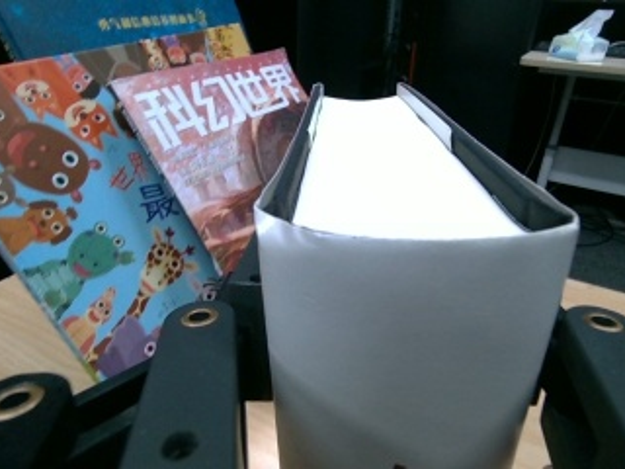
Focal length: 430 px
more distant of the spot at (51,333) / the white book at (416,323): spot at (51,333)
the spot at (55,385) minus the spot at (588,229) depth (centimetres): -171.6
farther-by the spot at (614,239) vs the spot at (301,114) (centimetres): 130.6
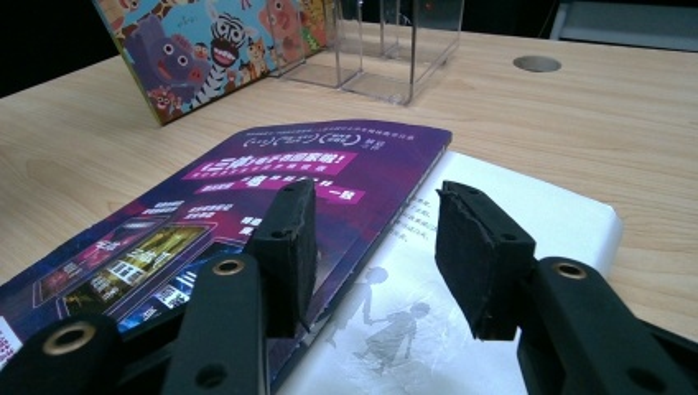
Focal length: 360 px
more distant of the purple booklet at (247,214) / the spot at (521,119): spot at (521,119)
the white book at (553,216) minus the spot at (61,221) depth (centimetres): -8.4
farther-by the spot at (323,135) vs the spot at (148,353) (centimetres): 16.8
